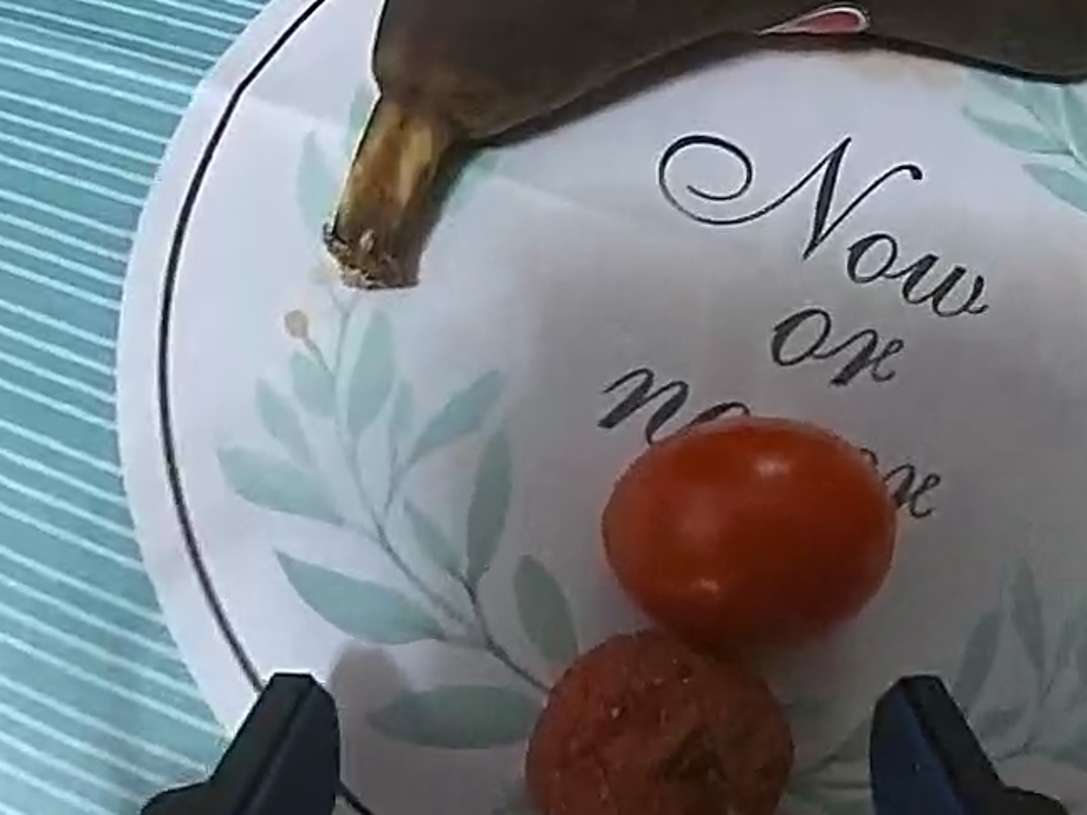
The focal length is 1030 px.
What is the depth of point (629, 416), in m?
0.149
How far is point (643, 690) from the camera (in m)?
0.116
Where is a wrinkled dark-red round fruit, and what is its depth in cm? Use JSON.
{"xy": [658, 762], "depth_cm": 11.1}
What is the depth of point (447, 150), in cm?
14.8
